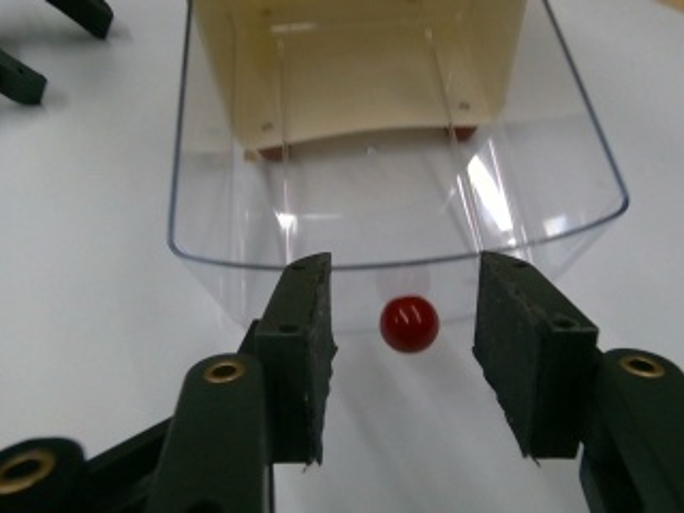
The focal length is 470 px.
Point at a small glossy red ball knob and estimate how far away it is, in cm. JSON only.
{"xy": [409, 321], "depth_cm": 13.5}
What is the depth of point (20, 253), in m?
0.197
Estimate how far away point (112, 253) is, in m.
0.196
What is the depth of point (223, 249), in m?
0.197
